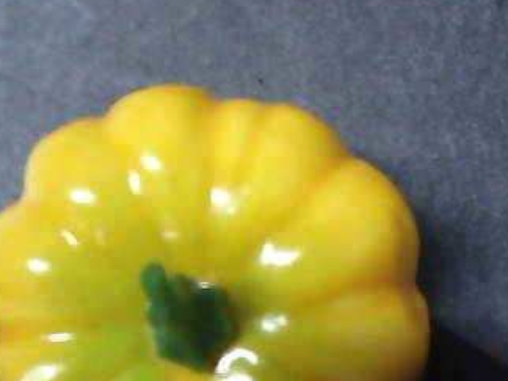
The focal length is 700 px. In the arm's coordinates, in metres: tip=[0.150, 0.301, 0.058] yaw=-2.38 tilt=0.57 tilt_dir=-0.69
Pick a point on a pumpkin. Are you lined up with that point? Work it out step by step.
Pumpkin: pixel (199, 315)
Where the gripper would land: (207, 349)
Gap right in the image ≈ 0.001 m
Gap up in the image ≈ 0.005 m
Image right, in the arm's axes = (cos(yaw), sin(yaw)) = (cos(-2.38), sin(-2.38)) = (-0.724, -0.690)
Image up, in the arm's axes = (-sin(yaw), cos(yaw)) = (0.690, -0.724)
Move = gap right × image right + gap up × image up = 0.001 × (-0.724, -0.690) + 0.005 × (0.690, -0.724) = (0.003, -0.004) m
New position = tip + move = (0.150, 0.301) + (0.003, -0.004) = (0.153, 0.297) m
Distance to move = √(0.003² + (-0.004)²) = 0.005 m
Lined up (within 0.02 m)? 0.005 < 0.02, so yes
